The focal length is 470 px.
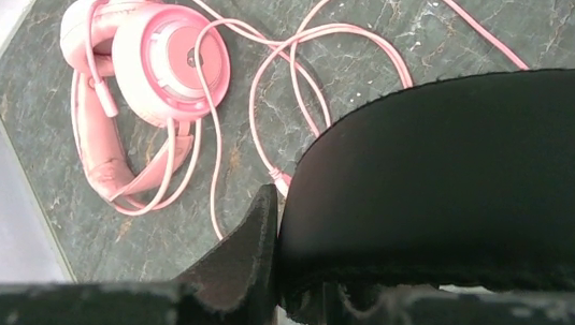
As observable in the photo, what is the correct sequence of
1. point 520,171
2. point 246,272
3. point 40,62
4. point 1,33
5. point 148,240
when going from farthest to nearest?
point 1,33 > point 40,62 > point 148,240 > point 246,272 > point 520,171

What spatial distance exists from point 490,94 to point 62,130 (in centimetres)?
58.7

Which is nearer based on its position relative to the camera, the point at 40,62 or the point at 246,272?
the point at 246,272

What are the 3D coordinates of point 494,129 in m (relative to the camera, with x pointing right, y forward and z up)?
(0.030, 0.066, 0.005)

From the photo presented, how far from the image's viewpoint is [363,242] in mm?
74

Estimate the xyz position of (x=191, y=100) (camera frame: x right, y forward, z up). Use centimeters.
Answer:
(-8.0, 39.1, 5.3)

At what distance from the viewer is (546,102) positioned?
63mm

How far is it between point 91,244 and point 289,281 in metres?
0.518

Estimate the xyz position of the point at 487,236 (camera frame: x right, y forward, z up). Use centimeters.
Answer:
(2.7, 6.2, -1.0)

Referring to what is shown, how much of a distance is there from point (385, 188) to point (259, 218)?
0.155ft

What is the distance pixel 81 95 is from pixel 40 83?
163mm

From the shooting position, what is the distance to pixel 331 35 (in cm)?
38.4

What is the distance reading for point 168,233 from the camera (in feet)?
1.575

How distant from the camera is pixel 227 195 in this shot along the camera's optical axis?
1.445 ft

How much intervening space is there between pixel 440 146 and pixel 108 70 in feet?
1.340

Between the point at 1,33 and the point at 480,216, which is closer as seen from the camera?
the point at 480,216

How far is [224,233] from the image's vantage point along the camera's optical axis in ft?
1.452

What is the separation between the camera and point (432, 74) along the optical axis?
34.1 centimetres

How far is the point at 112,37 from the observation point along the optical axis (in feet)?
1.276

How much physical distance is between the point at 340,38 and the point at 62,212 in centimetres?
40.1

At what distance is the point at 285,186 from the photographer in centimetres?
36.5

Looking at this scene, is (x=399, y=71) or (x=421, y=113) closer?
(x=421, y=113)

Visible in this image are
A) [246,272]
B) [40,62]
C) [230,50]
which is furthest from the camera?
[40,62]
